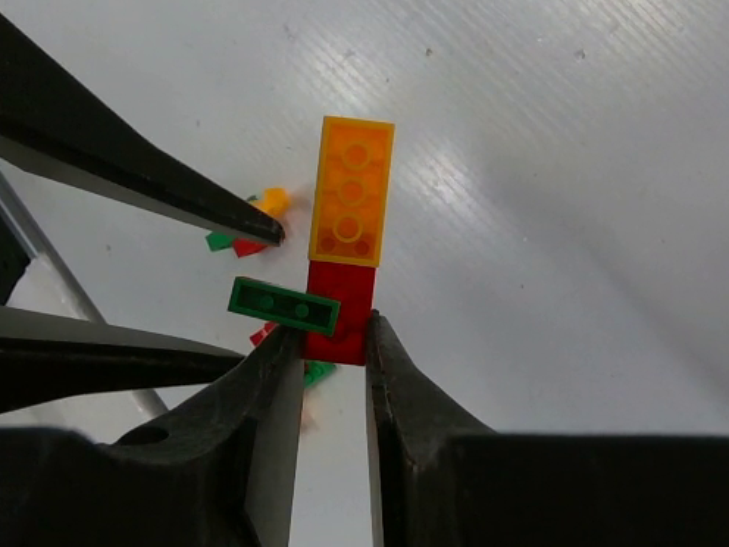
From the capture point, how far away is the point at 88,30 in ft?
1.155

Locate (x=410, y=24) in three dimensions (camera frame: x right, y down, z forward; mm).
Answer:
(20, -111, 253)

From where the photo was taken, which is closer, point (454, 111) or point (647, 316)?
point (647, 316)

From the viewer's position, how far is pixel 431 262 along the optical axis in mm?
272

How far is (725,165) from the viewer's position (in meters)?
0.208

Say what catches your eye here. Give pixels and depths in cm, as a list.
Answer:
- orange brick [357,190]: 12.8 cm
- dark green brick [282,305]: 13.0 cm
- red brick [347,310]: 13.7 cm

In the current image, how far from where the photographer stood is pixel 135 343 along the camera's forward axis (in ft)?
0.371

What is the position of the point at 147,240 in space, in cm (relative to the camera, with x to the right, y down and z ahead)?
(-13.8, -2.1, 36.3)

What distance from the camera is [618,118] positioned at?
0.727ft

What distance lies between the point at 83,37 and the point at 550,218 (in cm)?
30.7

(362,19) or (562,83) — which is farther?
(362,19)

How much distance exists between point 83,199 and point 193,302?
114 mm

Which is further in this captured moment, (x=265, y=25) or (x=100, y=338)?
(x=265, y=25)

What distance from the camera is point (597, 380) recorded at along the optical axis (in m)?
0.246

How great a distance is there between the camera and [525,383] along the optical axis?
0.262 m

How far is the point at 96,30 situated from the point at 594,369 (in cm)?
34.2

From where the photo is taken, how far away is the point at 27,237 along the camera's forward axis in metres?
0.423

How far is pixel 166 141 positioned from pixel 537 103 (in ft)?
0.704
